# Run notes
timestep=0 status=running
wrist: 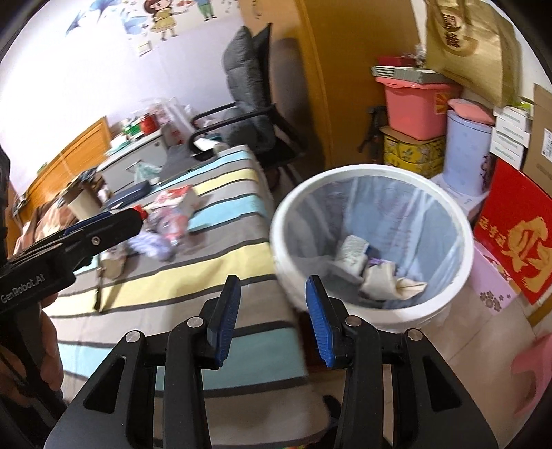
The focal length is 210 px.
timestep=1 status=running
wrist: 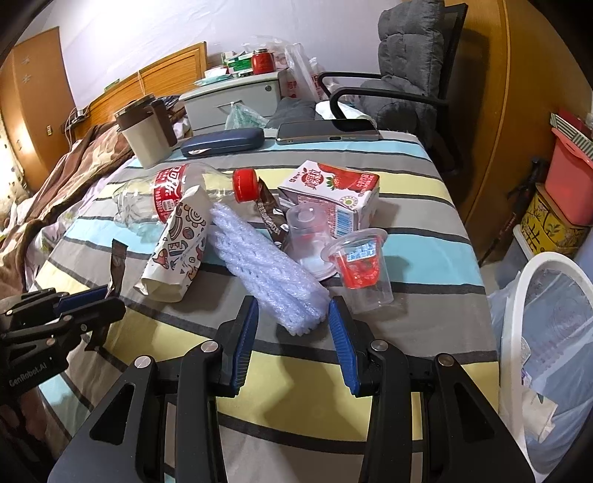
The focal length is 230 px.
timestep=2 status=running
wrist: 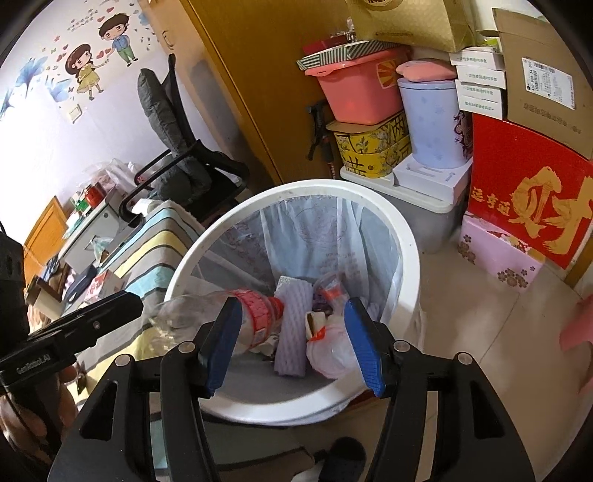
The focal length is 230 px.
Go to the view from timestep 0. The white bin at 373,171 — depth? About 28.6 centimeters.
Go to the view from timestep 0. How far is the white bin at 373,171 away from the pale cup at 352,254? About 13.0 centimeters.
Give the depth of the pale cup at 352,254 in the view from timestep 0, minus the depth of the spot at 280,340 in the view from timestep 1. 17.3 centimeters.
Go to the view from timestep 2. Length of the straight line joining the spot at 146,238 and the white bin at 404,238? About 40.7 centimeters.
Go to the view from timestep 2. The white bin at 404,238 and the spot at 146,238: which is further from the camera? The spot at 146,238.
